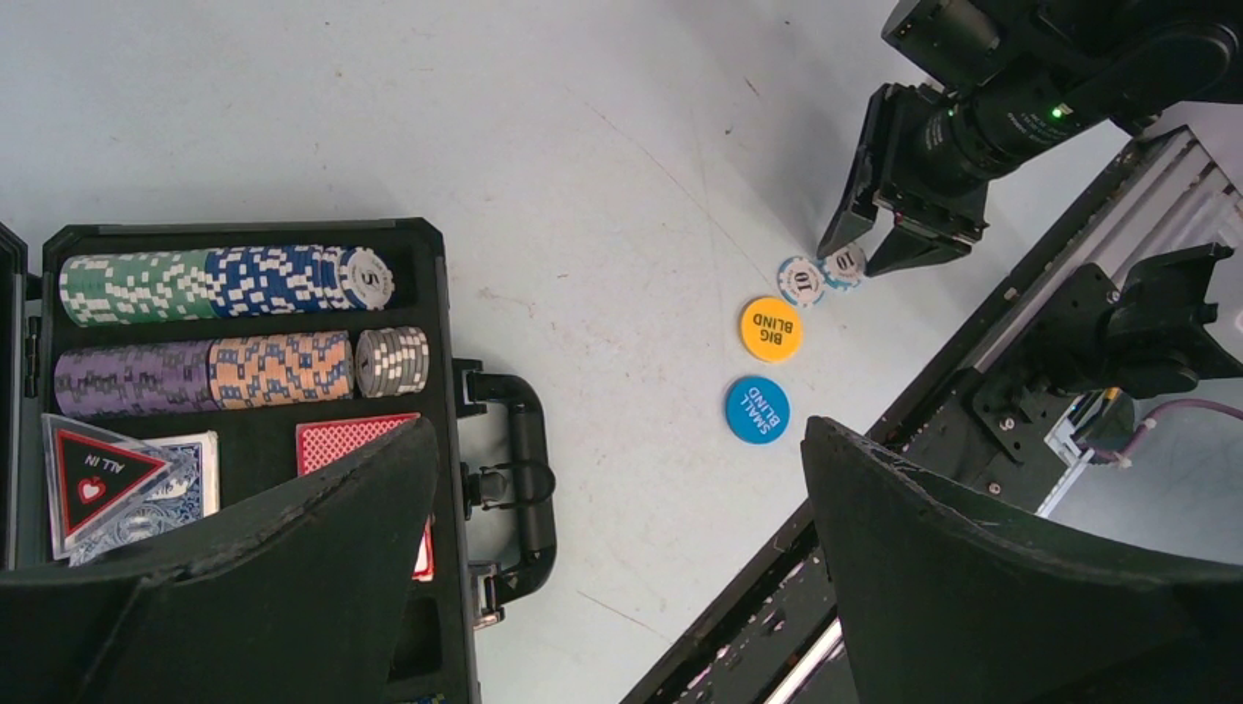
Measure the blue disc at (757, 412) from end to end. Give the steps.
Actual size ≈ 4.9 cm
Edges: (757, 377), (757, 443)
Size in the image = 443 − 377 = 66 px
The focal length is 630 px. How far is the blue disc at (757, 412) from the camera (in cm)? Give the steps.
Distance from the camera = focal length × actual size / size in the image = 630 × 4.9 / 66 = 46.8 cm
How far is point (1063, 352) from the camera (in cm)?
49.9
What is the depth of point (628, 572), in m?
0.43
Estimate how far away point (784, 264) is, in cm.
49.9
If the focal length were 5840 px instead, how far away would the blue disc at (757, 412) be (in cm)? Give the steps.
Distance from the camera = focal length × actual size / size in the image = 5840 × 4.9 / 66 = 433.6 cm
